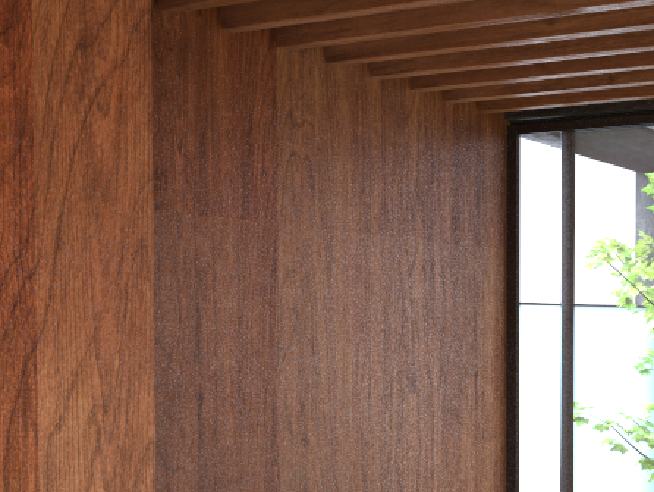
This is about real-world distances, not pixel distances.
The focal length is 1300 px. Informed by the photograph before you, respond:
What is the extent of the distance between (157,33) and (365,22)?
65 cm

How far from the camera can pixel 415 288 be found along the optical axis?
4759 millimetres

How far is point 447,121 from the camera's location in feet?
16.4

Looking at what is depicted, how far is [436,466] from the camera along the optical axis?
4.85 meters

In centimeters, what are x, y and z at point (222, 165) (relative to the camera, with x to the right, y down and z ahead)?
(-30, -23, 380)

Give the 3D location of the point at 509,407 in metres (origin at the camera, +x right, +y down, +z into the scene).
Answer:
(0.76, 0.67, 5.38)

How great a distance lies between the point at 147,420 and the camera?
2202 millimetres

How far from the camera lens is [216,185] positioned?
3.78 m

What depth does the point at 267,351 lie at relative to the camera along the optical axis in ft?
13.0

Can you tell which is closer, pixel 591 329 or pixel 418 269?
pixel 418 269

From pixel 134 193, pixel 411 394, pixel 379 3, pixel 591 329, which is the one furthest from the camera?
pixel 591 329

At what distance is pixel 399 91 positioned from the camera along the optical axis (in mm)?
4699

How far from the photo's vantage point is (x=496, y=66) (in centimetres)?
434

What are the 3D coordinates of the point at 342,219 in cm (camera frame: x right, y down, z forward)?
(5, -9, 435)

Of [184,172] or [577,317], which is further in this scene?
[577,317]

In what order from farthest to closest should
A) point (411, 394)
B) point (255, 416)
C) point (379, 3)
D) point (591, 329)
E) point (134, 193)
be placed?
point (591, 329) > point (411, 394) > point (255, 416) > point (379, 3) > point (134, 193)

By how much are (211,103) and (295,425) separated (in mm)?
1030

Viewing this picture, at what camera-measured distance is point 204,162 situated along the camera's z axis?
12.3 feet

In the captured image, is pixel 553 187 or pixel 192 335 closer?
pixel 192 335

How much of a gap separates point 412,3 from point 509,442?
2.43 m

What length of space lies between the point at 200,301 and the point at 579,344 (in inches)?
82.8

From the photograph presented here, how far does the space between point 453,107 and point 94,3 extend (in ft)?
9.98

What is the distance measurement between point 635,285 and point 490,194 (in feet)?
2.28
